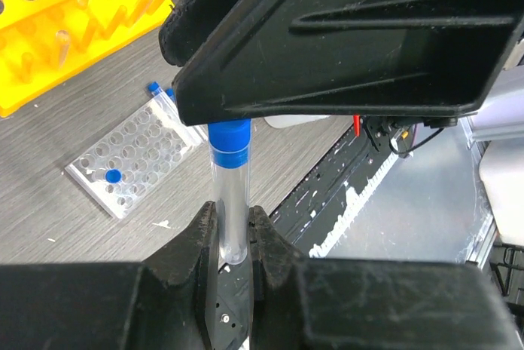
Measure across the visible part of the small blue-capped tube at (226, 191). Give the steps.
True size ≈ 1.2 cm
Endpoints: (214, 191), (248, 191)
Apparent size = 248 - 214 = 34 px
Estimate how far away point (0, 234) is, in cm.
30.9
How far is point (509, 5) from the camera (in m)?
0.073
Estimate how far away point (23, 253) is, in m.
0.318
